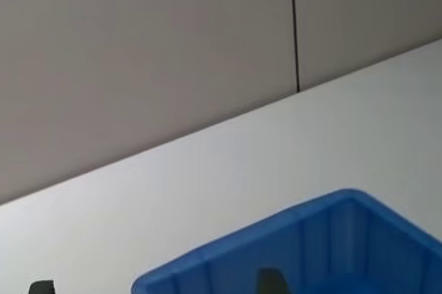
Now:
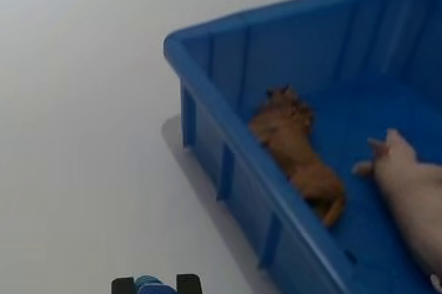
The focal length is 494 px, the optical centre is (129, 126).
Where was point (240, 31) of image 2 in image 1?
[199, 268]
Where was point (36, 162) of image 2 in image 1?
out of view
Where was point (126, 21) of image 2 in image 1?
[113, 237]
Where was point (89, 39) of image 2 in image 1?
[80, 260]
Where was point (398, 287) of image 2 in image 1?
out of view
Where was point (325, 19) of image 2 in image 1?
[276, 242]
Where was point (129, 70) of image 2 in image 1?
[116, 291]
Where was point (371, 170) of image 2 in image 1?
out of view
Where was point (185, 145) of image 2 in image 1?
out of view
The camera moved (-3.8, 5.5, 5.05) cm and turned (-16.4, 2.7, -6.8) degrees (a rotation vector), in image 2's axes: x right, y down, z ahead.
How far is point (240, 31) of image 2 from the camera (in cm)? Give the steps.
Match in image 1: (199, 268)
Lens distortion: small
With the camera's turn undone = (199, 268) rotated by (16.4, -2.7, 6.8) degrees = (165, 128)
Shift in y = 128 − 31 = 97 px
Pixels from centre = 128 − 126 = 2 px
Depth = (focal length × move down − pixels from centre × move ahead) ÷ shift = (494 × 5.5 − 2 × 5.05) ÷ 97 = (2717 − 10.1) ÷ 97 = 2706.9 ÷ 97 = 27.9 cm
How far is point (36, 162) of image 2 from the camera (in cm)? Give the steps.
Match in image 1: out of view, so can't triangulate
Depth ≈ 30.1 cm
